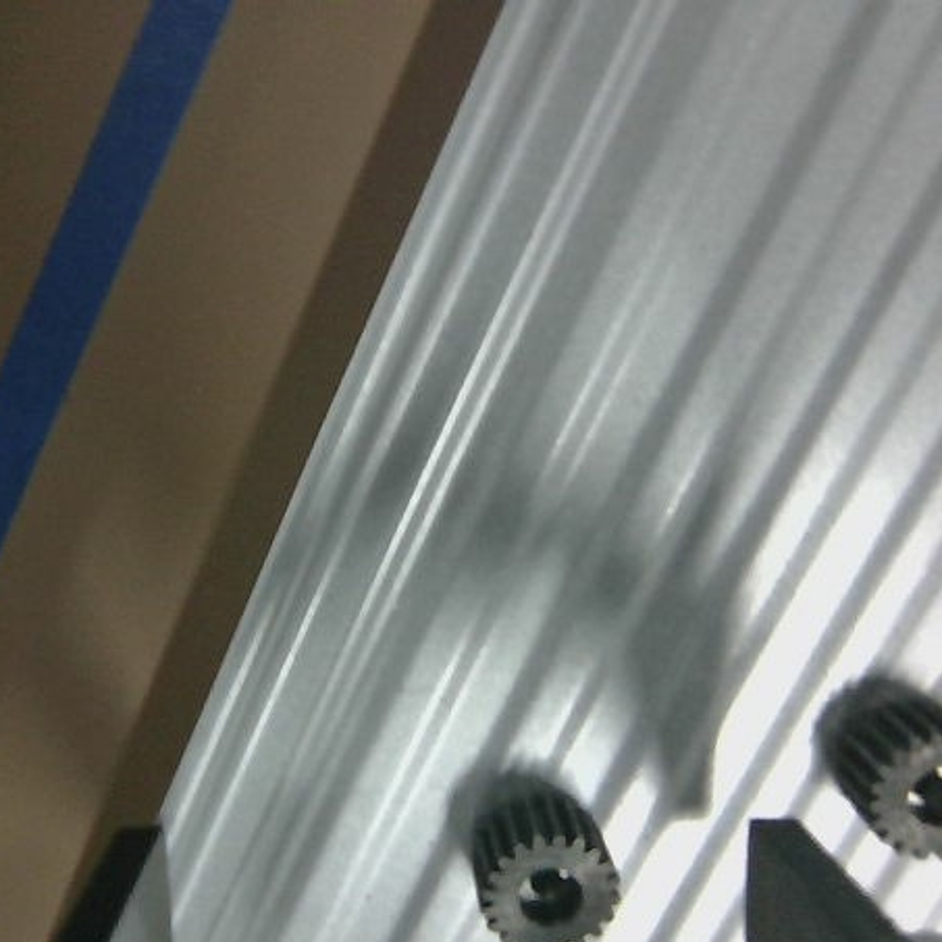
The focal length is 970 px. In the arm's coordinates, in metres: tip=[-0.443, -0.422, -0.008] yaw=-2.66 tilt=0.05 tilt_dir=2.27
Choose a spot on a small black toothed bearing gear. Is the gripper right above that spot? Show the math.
Small black toothed bearing gear: at (545, 872)
Where the gripper would land: (451, 844)
Gap right in the image ≈ 0.015 m
Gap up in the image ≈ -0.002 m
Image right, in the arm's axes = (cos(yaw), sin(yaw)) = (cos(-2.66), sin(-2.66)) = (-0.886, -0.463)
Image up, in the arm's axes = (-sin(yaw), cos(yaw)) = (0.463, -0.886)
Move = gap right × image right + gap up × image up = 0.015 × (-0.886, -0.463) + (-0.002) × (0.463, -0.886) = (-0.014, -0.005) m
Goal = tip + move = (-0.443, -0.422) + (-0.014, -0.005) = (-0.457, -0.427) m
Distance to move = √((-0.014)² + (-0.005)²) = 0.015 m
Lined up (within 0.02 m)? 0.015 < 0.02, so yes
